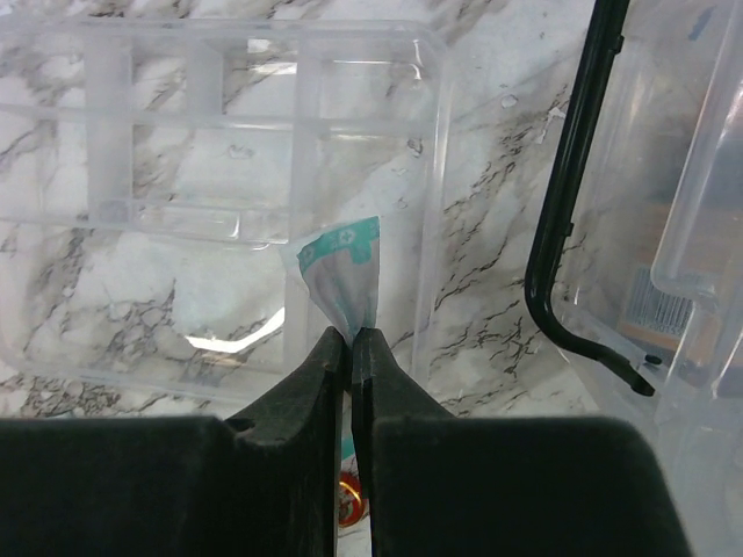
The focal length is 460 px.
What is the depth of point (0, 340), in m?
0.242
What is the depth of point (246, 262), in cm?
21.3
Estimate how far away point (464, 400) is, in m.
0.206
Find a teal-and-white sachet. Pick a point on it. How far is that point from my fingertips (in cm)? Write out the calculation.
Where the fingertips would meet: at (352, 336), depth ~ 14.9 cm
Teal-and-white sachet: at (345, 274), depth ~ 14.4 cm
Forward = object depth - fingertip depth = 14.4 - 14.9 = -0.5 cm
Right of the fingertips ~ -0.2 cm
Down from the fingertips ~ -2.0 cm
Straight-line distance = sqrt(forward**2 + right**2 + down**2) = sqrt((-0.5)**2 + (-0.2)**2 + (-2.0)**2) = 2.1 cm
